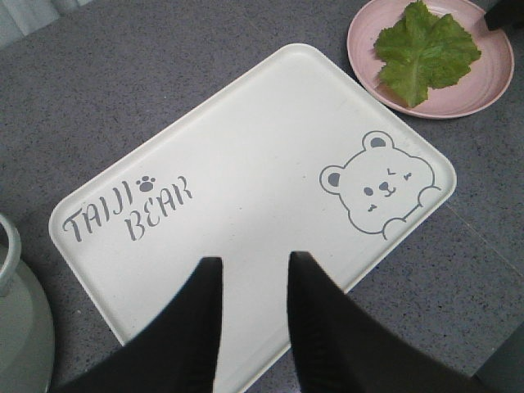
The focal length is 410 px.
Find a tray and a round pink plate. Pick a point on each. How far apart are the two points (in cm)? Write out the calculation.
Tray: pixel (275, 168), depth: about 46.1 cm
Round pink plate: pixel (481, 88), depth: about 50.1 cm
Difference in the image plane: about 27.2 cm
Depth difference = 50.1 - 46.1 = 4.0 cm
Total distance = sqrt(difference in the image plane^2 + depth difference^2) = sqrt(27.2^2 + 4.0^2) = 27.5 cm
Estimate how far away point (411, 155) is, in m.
0.465
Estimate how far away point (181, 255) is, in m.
0.422
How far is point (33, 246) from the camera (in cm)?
43.3
